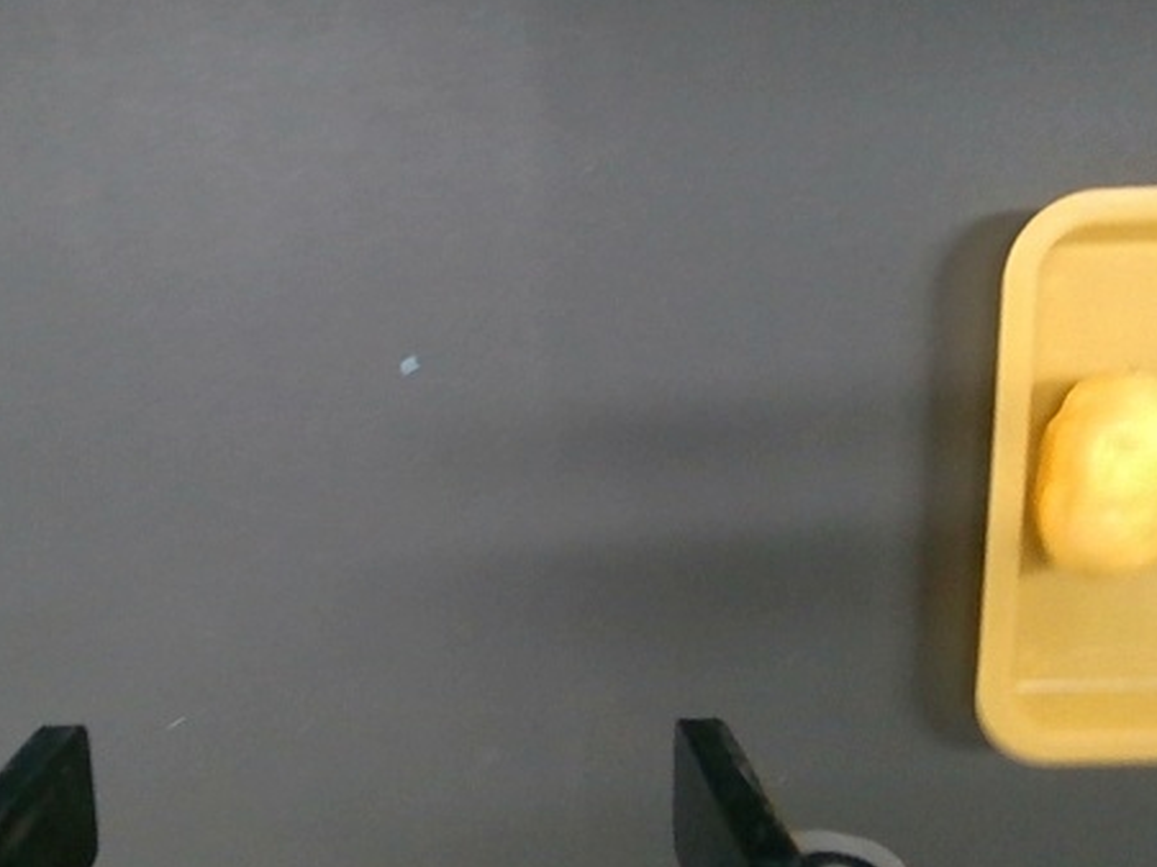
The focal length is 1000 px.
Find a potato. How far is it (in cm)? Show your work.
Location: (1122, 475)
Edges: (1104, 575), (1134, 372)
Apparent span = √((1134 − 1104)² + (575 − 372)²) = 205 px
True span ≈ 8.6 cm
Depth = focal length × true span / apparent span = 1000 × 8.6 / 205 = 42.0 cm
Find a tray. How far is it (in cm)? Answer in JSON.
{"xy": [1017, 555], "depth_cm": 43.9}
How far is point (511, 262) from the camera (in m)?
0.45
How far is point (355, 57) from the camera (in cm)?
43.5
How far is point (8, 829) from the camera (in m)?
0.12
